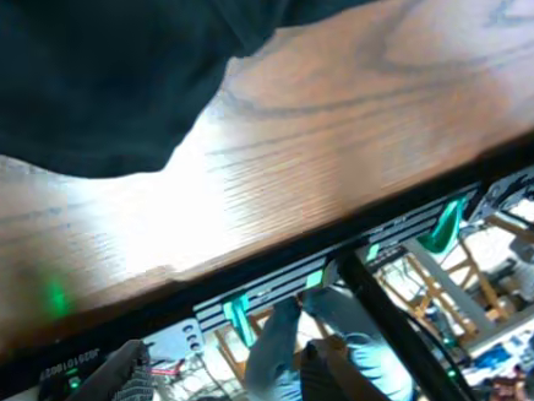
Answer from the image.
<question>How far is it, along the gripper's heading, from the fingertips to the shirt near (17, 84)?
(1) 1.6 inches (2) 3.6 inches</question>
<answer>2</answer>
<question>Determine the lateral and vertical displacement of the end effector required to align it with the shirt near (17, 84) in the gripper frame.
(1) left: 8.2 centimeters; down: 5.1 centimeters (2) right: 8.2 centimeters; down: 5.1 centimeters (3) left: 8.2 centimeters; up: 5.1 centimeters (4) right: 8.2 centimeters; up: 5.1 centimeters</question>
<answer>3</answer>
